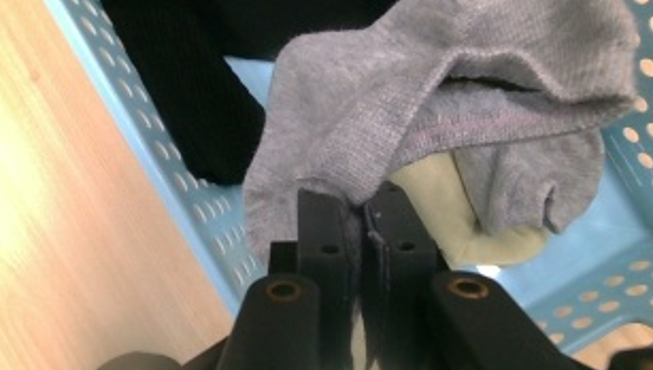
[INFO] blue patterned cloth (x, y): Can't see any blue patterned cloth.
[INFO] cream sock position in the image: column 458, row 220
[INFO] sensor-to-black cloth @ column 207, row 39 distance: 9.4 inches.
